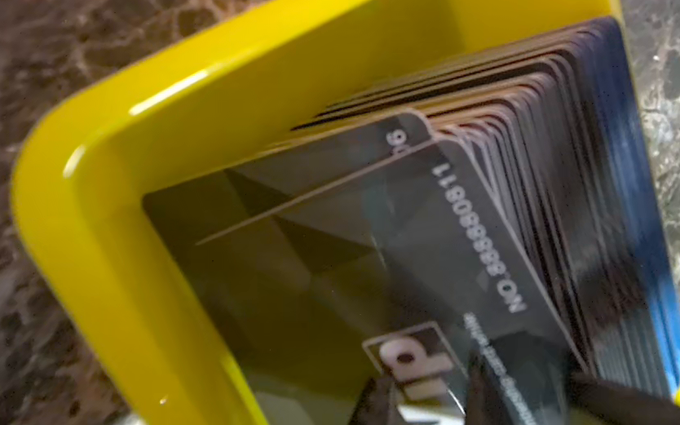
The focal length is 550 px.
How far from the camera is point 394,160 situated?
0.275ft

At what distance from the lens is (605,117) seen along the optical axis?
0.093 m

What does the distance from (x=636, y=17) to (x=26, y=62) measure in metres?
0.161

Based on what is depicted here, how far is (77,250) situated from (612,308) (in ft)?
0.302

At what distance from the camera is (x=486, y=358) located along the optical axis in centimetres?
9.7

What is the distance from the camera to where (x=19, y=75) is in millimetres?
93

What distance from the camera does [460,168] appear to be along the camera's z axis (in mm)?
81

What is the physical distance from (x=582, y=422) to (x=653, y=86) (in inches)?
4.91

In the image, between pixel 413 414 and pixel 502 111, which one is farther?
pixel 413 414

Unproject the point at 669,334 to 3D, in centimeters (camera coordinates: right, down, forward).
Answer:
(7.2, 2.5, 11.8)

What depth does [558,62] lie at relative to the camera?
0.086 m

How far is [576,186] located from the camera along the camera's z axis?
0.306 feet

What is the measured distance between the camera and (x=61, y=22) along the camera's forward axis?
0.093 metres

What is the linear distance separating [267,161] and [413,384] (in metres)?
0.046

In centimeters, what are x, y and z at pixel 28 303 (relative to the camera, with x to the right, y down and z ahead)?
(-5.0, 1.2, 10.4)

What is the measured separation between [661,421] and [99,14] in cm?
10.4

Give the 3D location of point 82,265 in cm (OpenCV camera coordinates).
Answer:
(-2.6, 0.4, 6.5)

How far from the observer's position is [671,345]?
0.119 meters
